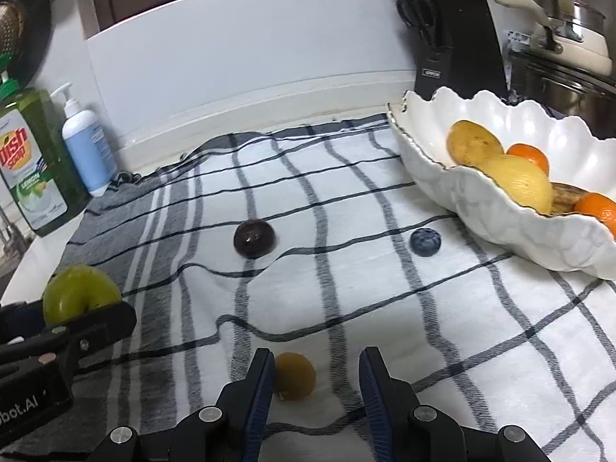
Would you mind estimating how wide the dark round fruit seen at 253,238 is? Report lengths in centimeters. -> 3.1 centimeters
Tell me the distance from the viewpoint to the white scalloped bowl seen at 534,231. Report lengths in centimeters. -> 12.8 centimeters
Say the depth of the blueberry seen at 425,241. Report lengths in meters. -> 0.188 meters
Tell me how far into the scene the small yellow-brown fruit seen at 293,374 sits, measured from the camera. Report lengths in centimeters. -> 13.2 centimeters
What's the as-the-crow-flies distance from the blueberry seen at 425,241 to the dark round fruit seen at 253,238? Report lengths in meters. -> 0.114 meters
